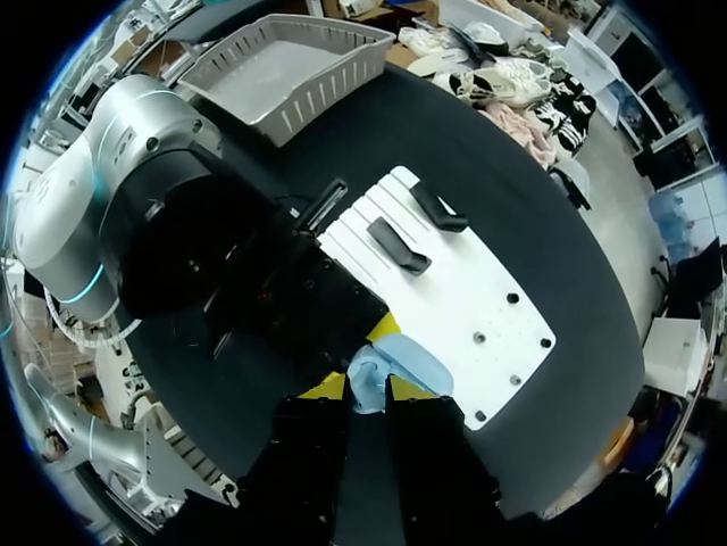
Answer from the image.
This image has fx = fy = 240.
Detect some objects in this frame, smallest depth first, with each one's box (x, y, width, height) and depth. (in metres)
white plastic board: [319, 166, 238, 264]; 0.243 m
pink cloth: [479, 101, 76, 68]; 0.429 m

